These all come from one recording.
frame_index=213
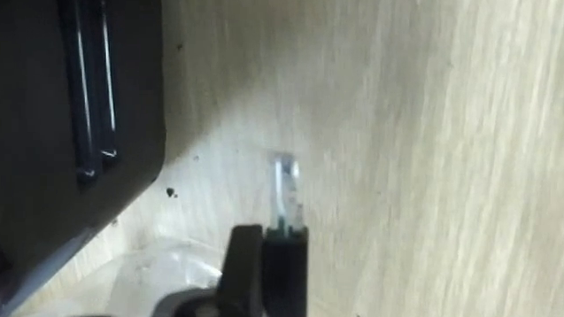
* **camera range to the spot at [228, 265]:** 5.3 inches.
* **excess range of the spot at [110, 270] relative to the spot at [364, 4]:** 4.7 inches.
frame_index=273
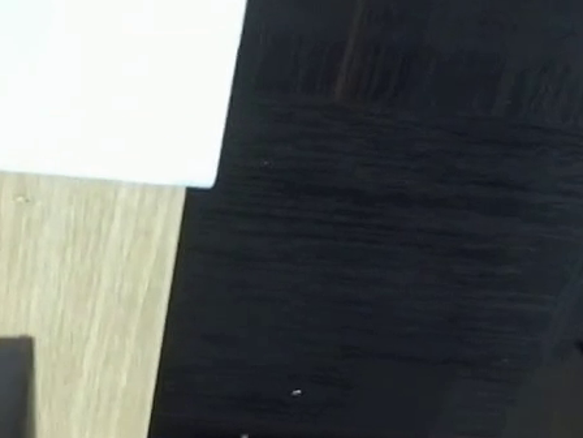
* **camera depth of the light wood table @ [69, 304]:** 13.4 inches.
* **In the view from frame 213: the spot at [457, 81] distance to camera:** 8.9 inches.
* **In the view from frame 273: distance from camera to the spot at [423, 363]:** 52.1 inches.
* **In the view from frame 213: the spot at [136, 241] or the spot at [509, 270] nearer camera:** The spot at [509, 270].
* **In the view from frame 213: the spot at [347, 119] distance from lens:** 9.9 inches.
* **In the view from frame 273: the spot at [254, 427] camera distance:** 52.2 inches.
